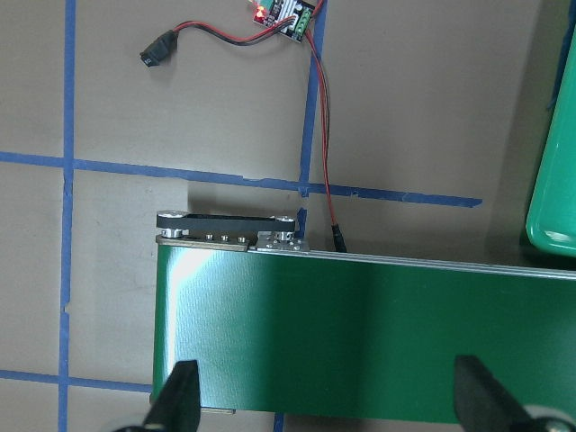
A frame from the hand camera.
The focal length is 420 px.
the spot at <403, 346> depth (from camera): 0.371 m
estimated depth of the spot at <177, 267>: 0.362 m
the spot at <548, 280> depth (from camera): 0.362 m
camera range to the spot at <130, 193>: 0.425 m
